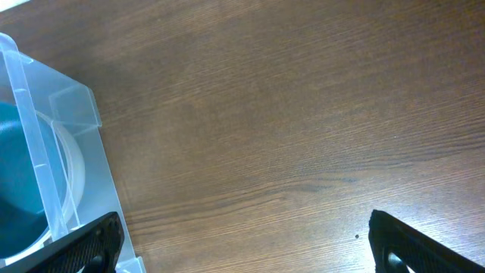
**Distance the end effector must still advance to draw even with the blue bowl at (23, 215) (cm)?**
20.3 centimeters more.

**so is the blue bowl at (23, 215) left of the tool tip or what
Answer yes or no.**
yes

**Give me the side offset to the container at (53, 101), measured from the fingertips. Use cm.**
23.5 centimeters to the left to line up with the container at (53, 101).

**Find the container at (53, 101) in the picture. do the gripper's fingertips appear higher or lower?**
The gripper's fingertips are lower in the picture.

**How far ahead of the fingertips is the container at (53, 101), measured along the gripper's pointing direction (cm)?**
22.1 centimeters along the approach axis.

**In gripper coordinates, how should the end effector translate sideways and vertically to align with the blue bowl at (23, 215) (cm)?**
The alignment correction needed for the blue bowl at (23, 215) in gripper coordinates is 32.0 centimeters to the left and 18.4 centimeters down.

